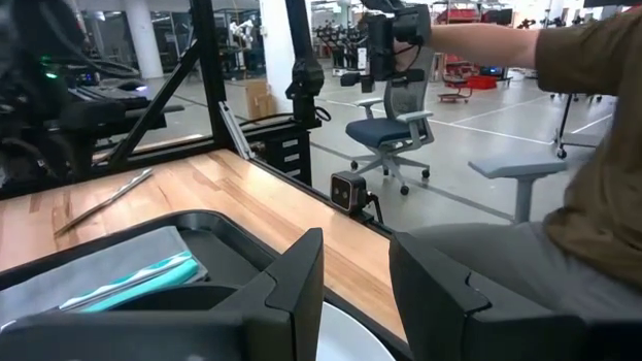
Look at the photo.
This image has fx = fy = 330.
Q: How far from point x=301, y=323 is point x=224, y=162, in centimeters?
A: 73.0 centimeters.
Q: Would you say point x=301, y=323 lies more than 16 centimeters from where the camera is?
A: No.
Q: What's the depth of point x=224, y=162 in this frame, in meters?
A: 0.760 meters.
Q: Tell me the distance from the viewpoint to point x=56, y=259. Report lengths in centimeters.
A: 39.5 centimeters.
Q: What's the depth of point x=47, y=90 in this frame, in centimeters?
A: 38.3 centimeters.
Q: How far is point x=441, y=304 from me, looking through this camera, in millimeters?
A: 67 millimeters.
